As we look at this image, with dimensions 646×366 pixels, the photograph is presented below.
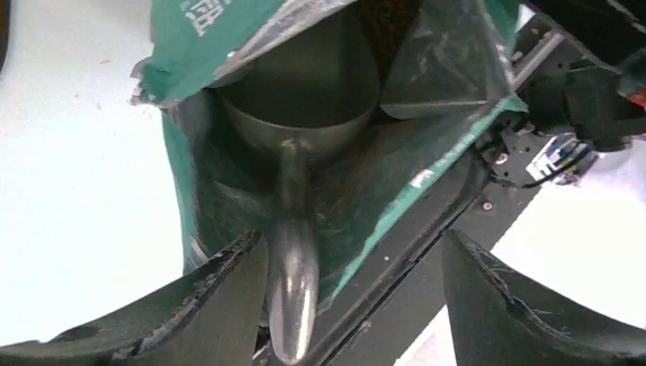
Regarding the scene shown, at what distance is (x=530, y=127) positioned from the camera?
523 mm

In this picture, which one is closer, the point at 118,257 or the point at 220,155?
the point at 220,155

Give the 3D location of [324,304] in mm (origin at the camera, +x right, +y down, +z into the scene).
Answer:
(1, 43, 173)

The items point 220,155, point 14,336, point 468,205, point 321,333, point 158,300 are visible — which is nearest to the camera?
point 158,300

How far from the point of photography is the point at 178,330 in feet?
0.254

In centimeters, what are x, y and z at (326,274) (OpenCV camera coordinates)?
(0.2, 3.2, 17.2)

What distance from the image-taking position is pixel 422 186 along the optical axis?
6.51 inches

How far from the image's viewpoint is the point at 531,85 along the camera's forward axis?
0.525 meters

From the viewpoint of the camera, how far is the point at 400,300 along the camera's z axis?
19.63 inches

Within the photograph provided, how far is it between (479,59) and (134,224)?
34.5 cm

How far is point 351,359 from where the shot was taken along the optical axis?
48.5cm

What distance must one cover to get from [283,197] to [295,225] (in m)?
0.019

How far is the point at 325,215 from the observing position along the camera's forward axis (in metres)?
0.200

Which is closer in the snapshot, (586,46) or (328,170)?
(586,46)

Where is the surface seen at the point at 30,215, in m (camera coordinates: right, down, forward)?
(-0.233, 0.026, 0.404)

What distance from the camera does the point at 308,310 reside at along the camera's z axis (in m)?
0.164

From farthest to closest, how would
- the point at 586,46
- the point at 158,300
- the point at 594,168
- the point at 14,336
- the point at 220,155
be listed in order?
the point at 594,168 → the point at 14,336 → the point at 220,155 → the point at 586,46 → the point at 158,300

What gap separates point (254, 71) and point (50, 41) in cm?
26.8

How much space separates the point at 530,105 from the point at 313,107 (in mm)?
379

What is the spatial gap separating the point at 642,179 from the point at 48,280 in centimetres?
67.1

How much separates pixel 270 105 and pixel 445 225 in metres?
0.343

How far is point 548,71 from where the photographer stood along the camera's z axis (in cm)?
53.3
